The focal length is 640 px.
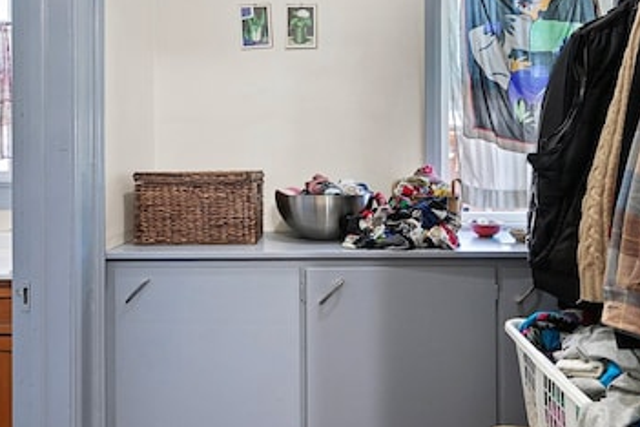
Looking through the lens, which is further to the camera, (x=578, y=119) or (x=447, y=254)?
(x=447, y=254)

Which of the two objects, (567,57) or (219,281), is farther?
(219,281)

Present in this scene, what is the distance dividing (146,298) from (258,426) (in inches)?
20.8

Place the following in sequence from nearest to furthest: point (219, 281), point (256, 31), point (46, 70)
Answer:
point (46, 70), point (219, 281), point (256, 31)

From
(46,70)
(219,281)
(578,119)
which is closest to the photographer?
(578,119)

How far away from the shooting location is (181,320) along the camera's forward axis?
6.66ft

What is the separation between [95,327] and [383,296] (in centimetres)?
89

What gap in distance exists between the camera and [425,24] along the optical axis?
246cm

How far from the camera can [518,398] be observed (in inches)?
80.6

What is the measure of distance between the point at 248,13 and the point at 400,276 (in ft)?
3.92

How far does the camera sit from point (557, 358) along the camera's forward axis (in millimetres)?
1398

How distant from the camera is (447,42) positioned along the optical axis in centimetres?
250

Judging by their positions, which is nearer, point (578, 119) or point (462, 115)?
point (578, 119)

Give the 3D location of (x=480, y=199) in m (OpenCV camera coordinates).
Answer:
(0.63, -0.06, 2.54)

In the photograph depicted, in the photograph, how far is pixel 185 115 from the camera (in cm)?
251

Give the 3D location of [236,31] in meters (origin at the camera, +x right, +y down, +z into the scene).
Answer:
(-0.33, -0.72, 2.47)

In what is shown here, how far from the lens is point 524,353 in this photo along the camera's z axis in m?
1.51

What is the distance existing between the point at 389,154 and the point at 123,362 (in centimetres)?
122

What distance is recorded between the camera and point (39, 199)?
5.70 ft

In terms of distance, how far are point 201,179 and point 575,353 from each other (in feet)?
4.19

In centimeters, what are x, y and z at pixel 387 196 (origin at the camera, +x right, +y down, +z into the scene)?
(26, -7, 250)

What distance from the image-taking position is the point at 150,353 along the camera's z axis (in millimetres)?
2044

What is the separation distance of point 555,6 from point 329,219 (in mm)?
1241
